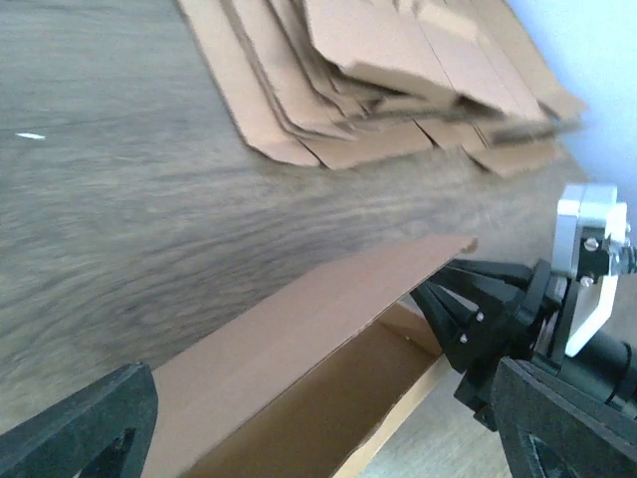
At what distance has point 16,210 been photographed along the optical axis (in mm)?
288

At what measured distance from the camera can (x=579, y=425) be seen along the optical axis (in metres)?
0.063

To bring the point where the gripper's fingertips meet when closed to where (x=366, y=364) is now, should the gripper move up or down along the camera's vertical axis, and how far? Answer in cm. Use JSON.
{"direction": "down", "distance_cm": 5.4}

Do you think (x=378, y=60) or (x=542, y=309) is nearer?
(x=542, y=309)

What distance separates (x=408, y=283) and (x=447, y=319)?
0.259 ft

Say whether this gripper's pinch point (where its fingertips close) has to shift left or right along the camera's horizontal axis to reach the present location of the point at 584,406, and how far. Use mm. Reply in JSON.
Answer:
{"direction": "right", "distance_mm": 45}

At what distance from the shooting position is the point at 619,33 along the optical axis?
60.7cm

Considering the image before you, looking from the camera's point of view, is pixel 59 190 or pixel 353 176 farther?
pixel 353 176

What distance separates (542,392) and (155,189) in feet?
1.094

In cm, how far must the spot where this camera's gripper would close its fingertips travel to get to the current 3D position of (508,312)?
15.0

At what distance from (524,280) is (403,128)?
0.302 m

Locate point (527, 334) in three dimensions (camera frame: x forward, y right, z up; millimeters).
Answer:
(210, 111, -50)

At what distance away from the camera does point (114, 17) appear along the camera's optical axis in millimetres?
396

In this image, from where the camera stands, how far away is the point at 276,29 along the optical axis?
1.534ft

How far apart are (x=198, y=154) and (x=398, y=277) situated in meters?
0.247

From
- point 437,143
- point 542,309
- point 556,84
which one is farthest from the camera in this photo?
point 556,84

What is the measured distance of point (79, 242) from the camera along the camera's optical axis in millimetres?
297

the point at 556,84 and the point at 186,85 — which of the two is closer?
the point at 186,85

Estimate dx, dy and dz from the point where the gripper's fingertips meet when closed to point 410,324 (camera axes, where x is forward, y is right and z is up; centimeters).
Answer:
(19.2, 6.4, -2.5)

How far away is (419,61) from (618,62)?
0.373 metres

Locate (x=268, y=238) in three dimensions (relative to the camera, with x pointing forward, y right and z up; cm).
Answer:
(36.3, -5.0, 0.4)

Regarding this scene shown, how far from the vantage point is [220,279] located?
32.9 centimetres

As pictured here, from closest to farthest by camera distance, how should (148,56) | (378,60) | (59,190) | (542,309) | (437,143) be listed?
(542,309), (59,190), (148,56), (378,60), (437,143)

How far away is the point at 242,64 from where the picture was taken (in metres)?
0.433

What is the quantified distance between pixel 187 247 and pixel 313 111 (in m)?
0.213

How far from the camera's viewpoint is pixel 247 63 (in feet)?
1.435

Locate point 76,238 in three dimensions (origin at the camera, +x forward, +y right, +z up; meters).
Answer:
(0.297, -0.189, 0.003)
